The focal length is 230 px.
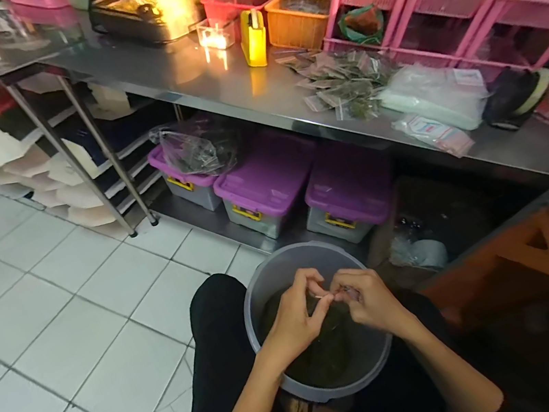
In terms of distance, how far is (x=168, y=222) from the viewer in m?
1.388

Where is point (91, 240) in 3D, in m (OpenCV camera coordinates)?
(-1.011, 0.190, 1.295)

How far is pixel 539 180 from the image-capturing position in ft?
1.469

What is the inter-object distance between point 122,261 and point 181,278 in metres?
0.339

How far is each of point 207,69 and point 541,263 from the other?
3.409 ft

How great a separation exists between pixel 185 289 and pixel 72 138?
33.65 inches

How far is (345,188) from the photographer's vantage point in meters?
0.978

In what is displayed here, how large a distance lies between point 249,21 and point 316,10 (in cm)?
36.4

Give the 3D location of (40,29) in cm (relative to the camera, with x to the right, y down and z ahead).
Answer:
(-124.5, -93.9, 124.5)

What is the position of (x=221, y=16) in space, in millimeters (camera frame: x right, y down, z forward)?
(-191, -679, 842)

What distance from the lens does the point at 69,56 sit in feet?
4.329

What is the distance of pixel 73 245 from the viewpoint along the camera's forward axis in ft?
4.171

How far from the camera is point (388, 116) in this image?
1.783ft

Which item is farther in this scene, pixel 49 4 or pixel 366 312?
pixel 49 4

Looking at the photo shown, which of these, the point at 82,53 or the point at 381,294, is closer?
the point at 381,294

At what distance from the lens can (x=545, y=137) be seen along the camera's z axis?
615 mm

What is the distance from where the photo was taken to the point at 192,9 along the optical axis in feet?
2.863

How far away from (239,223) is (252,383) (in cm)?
96.1

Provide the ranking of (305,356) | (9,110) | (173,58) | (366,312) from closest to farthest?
(366,312) → (305,356) → (173,58) → (9,110)

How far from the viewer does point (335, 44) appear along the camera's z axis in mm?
779

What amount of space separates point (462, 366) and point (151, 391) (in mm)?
1273

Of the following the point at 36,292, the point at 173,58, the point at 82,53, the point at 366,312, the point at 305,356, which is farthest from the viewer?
the point at 82,53

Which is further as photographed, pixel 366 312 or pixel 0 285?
pixel 0 285
